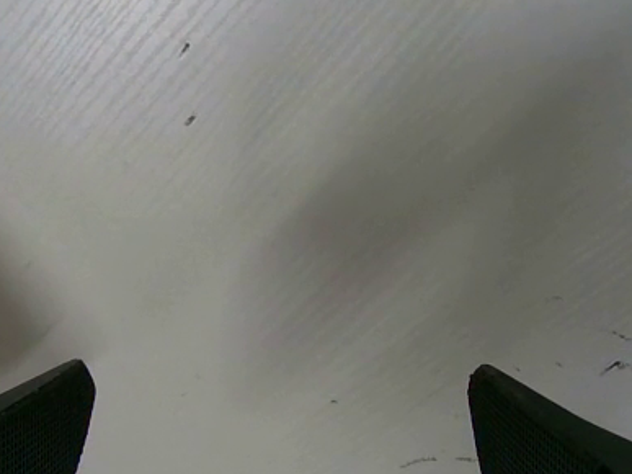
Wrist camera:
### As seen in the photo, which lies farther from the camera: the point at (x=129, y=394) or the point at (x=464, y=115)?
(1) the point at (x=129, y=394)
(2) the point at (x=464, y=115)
1

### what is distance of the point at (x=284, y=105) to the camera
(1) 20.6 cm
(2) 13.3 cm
1

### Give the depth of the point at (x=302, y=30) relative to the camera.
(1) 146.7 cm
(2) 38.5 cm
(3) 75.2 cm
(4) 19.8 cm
4

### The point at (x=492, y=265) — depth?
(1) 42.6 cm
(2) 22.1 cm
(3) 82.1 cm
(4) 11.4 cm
2

